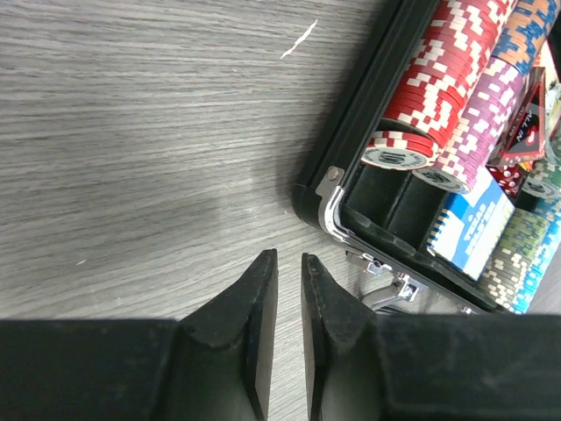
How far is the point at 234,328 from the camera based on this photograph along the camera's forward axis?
0.240 feet

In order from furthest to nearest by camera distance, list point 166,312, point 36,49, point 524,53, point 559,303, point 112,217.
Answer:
1. point 559,303
2. point 524,53
3. point 166,312
4. point 112,217
5. point 36,49

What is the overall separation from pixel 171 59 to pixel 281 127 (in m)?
0.057

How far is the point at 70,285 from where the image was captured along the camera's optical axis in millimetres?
140

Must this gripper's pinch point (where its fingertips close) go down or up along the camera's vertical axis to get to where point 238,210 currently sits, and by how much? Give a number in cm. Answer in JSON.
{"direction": "up", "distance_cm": 1.9}

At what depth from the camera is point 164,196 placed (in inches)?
5.96

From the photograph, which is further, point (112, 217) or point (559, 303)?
point (559, 303)

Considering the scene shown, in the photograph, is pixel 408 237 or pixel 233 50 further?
pixel 408 237

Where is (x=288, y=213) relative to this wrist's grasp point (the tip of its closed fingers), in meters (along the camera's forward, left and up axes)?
(0.043, -0.002, 0.017)

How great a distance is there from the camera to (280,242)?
194mm

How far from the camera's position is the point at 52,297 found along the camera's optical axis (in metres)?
0.137

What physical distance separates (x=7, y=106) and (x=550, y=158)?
1.096 feet

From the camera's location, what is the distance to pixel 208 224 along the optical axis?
0.167m

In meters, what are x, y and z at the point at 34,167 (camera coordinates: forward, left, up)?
(0.123, 0.079, 0.014)

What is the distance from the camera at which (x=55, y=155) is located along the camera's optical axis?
0.126m

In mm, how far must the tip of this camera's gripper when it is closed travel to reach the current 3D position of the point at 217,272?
43

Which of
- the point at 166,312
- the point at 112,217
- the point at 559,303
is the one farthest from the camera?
the point at 559,303

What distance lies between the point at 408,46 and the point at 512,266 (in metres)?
0.208

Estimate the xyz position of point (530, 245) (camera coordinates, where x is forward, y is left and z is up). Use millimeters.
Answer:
(286, -195, -27)

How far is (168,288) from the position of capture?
0.164m

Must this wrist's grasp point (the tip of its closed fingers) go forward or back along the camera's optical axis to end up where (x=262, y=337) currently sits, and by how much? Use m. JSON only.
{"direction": "back", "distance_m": 0.056}

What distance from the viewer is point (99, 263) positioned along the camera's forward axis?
0.472ft

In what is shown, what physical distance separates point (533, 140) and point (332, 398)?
26.3cm

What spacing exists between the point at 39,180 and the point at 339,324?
108 millimetres

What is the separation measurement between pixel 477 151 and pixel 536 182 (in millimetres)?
148

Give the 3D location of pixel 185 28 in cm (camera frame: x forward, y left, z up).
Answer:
(13.8, 3.4, 6.6)

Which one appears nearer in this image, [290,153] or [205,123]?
[205,123]
